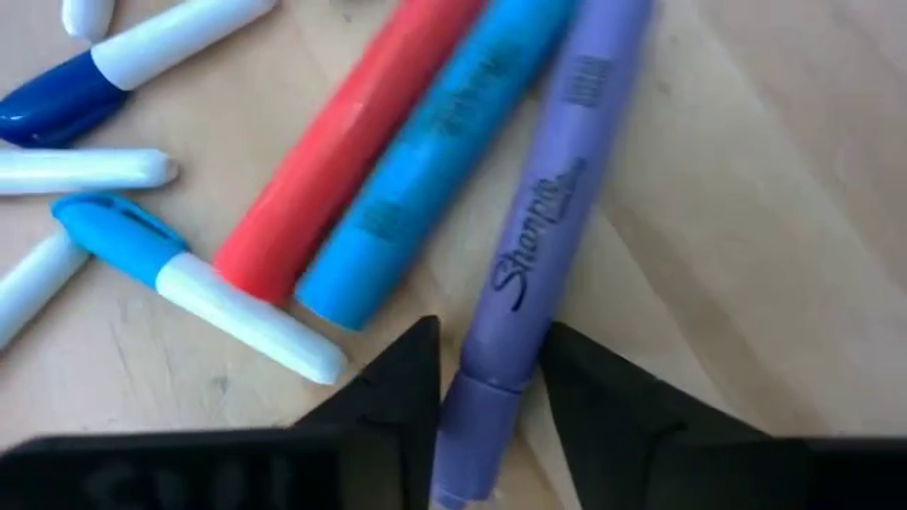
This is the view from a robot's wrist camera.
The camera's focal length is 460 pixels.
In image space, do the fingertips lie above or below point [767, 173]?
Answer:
In the picture, the fingertips are below point [767, 173].
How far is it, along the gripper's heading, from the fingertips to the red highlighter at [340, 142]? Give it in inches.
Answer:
The red highlighter at [340, 142] is 0.3 in ahead.
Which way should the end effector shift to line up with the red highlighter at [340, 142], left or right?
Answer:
My answer: left.
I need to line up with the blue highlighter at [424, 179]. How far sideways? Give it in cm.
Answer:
From here, 1.7 cm to the left.
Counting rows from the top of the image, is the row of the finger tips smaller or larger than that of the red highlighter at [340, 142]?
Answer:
The row number is larger for the finger tips.
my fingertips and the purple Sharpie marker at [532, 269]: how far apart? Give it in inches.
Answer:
1.0 in away.
